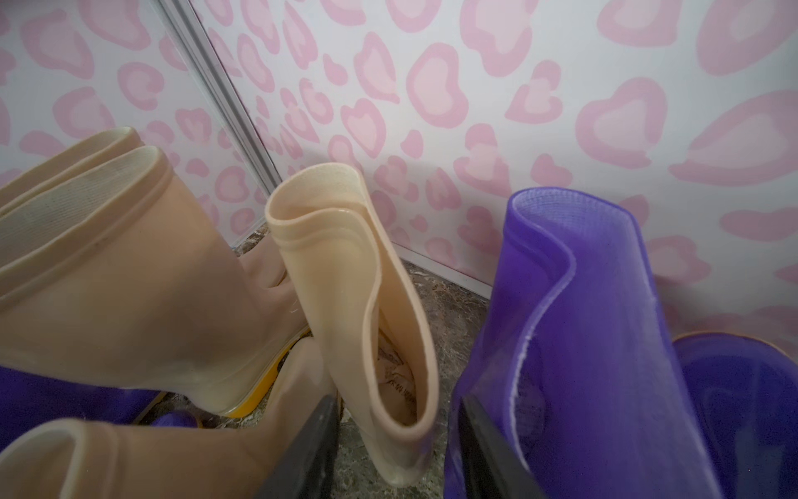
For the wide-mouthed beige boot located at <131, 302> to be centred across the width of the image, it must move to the right.
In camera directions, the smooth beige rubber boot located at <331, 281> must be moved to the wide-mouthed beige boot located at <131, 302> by 146 millimeters to the left, 16 millimeters down and 28 millimeters forward.
